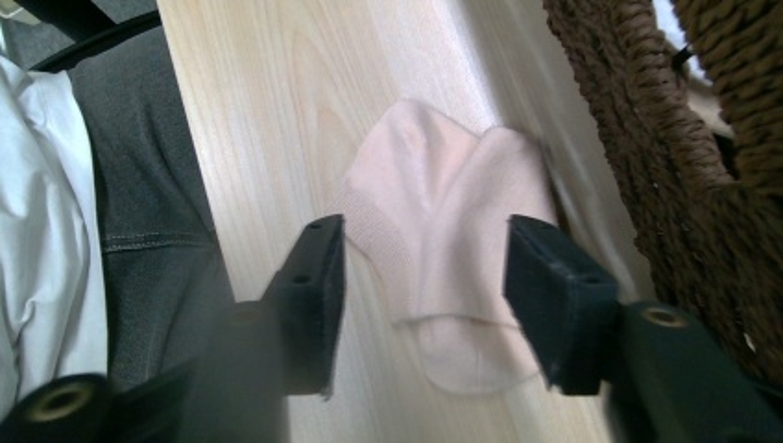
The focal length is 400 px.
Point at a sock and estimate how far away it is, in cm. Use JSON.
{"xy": [438, 181], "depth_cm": 18.1}
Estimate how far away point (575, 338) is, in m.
0.072
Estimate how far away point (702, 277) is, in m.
0.131
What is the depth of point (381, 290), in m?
0.183
